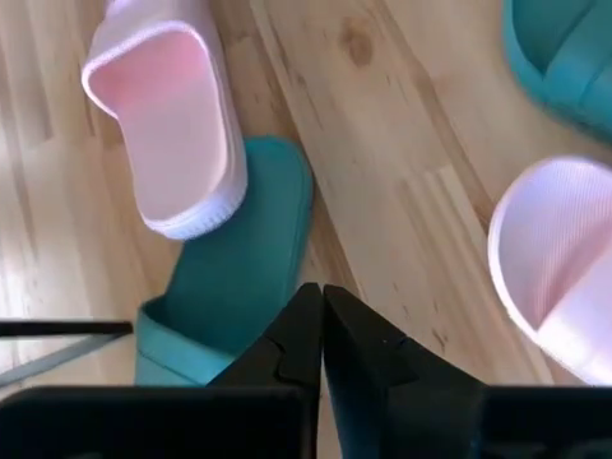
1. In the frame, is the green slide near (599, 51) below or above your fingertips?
Above.
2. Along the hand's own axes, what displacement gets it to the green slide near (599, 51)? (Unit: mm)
146 mm to the right, 71 mm up, 129 mm forward.
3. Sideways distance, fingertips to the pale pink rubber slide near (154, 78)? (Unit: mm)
111 mm to the left.
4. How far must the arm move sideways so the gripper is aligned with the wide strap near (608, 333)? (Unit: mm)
143 mm to the right.
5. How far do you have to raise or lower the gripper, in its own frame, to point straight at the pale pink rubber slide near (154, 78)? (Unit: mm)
59 mm up.
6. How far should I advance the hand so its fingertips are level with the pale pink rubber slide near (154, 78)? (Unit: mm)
Approximately 230 mm.
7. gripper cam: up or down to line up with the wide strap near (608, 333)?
Down.
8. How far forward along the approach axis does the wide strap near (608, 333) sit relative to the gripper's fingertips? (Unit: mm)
Approximately 72 mm.
